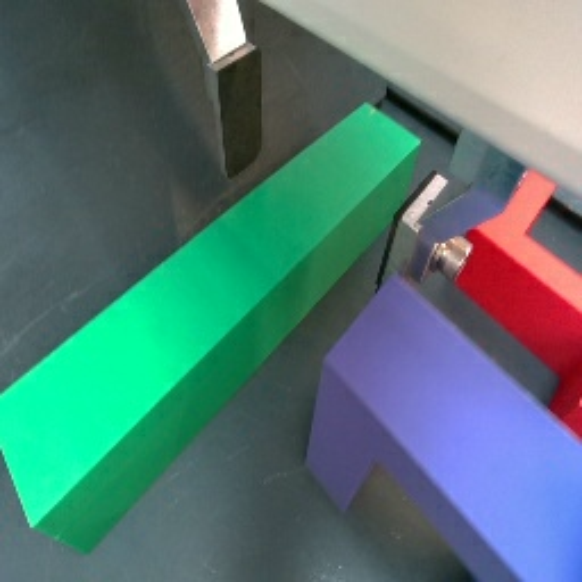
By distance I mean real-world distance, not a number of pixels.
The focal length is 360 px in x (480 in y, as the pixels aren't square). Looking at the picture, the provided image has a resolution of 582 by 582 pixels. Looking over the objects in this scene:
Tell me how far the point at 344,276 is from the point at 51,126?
143mm

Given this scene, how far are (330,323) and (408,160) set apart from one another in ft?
0.250

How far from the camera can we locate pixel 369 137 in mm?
185

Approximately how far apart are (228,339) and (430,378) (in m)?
0.071

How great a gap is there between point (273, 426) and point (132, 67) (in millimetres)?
137

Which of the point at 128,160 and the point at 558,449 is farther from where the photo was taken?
the point at 128,160

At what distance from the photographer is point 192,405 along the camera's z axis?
132 mm

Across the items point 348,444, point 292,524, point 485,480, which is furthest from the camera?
point 292,524

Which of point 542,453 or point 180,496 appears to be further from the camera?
point 180,496

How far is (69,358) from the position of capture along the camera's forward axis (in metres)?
0.120

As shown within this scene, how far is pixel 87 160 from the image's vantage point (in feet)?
0.499

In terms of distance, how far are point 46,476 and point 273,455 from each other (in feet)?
0.256

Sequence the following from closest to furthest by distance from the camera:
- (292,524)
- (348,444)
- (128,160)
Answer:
1. (348,444)
2. (292,524)
3. (128,160)

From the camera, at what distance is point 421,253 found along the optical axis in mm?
119

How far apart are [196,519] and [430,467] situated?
0.301 ft

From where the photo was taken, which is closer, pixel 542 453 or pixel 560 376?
pixel 542 453

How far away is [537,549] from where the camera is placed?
2.78 inches

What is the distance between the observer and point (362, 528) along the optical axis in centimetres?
13.3

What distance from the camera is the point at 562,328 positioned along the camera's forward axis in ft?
0.509

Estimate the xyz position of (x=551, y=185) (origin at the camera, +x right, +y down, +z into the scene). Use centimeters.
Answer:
(13.9, -4.2, 18.4)

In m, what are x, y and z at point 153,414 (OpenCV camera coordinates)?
(-0.043, 0.030, 0.116)

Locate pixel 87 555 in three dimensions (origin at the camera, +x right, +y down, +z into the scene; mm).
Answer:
(-70, 70, 126)

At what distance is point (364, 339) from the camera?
0.302 feet
